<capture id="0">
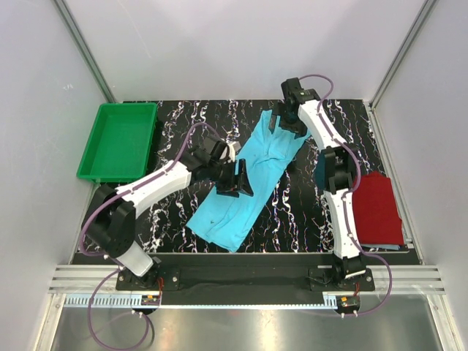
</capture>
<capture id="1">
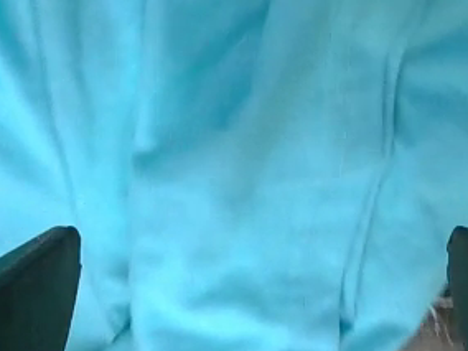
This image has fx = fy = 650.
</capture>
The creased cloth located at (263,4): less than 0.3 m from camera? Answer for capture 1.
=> yes
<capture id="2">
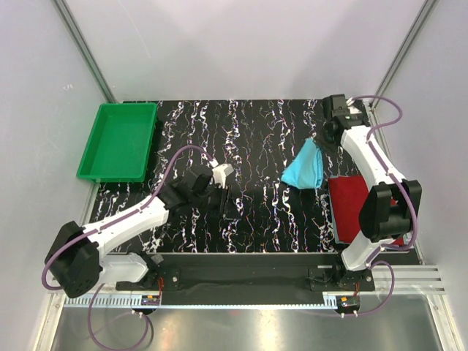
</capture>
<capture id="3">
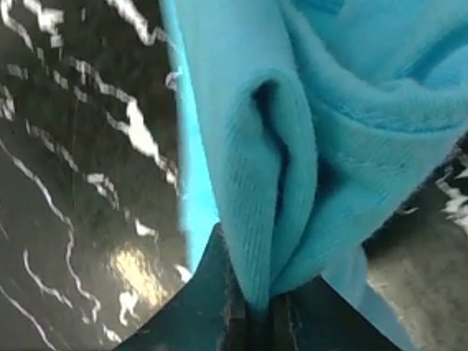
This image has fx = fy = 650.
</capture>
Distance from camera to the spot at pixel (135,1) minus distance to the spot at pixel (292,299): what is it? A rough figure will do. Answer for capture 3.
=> The difference in camera distance, the spot at pixel (135,1) minus the spot at pixel (292,299), is 0.20 m.
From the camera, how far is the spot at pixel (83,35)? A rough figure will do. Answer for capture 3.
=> The spot at pixel (83,35) is at a depth of 0.31 m.
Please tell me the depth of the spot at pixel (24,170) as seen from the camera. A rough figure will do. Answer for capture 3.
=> The distance between the camera and the spot at pixel (24,170) comes out to 0.35 m.
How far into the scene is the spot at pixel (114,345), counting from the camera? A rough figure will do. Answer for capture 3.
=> The spot at pixel (114,345) sits 0.37 m from the camera.
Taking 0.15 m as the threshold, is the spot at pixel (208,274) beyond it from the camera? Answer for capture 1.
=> yes
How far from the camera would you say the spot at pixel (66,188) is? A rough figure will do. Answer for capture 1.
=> Seen from the camera, the spot at pixel (66,188) lies at a depth of 0.22 m.
